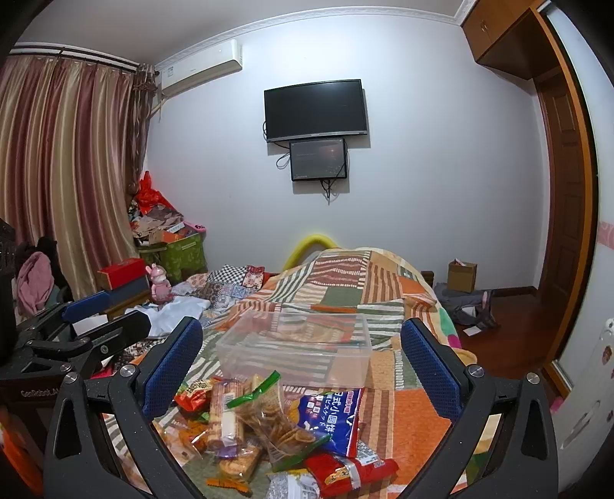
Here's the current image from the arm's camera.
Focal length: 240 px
<question>Could you check if the surface at <286, 389> is closer to the camera than 0.6 metres?</question>
<answer>Yep.</answer>
<question>Where in the image can you see the patchwork quilt?</question>
<answer><403, 407></answer>
<question>Estimate how far from the lens the surface at <177, 92> is.</question>
<answer>1.67 metres.</answer>
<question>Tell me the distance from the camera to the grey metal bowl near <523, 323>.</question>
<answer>Not in frame.</answer>
